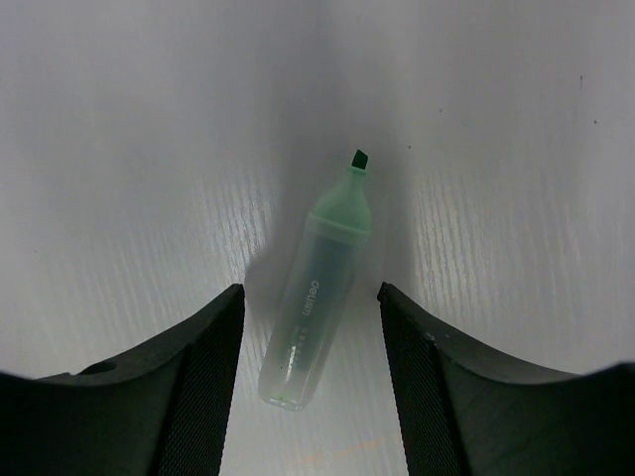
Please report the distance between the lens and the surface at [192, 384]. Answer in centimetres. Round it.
The surface at [192, 384] sits about 9 cm away.
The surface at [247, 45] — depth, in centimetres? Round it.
Estimated at 14 cm.
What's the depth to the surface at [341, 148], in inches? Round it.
6 in or so.
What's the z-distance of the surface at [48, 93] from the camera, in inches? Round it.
It's roughly 6 in from the lens.
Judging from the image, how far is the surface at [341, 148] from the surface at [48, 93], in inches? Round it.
4 in or so.
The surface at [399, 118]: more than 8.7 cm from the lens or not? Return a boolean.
true
